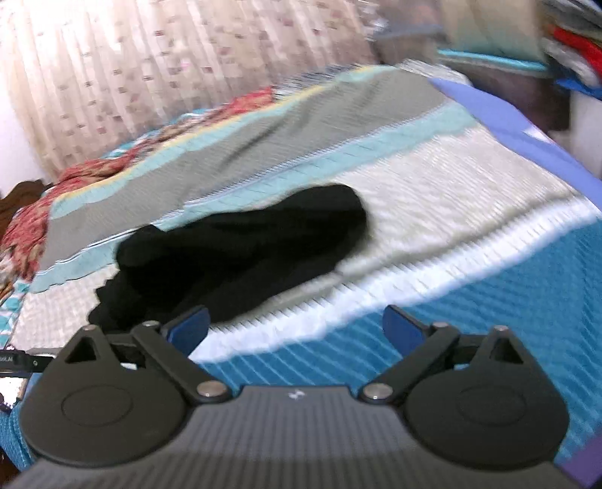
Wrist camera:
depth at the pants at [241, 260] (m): 0.307
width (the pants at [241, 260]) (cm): 12.2
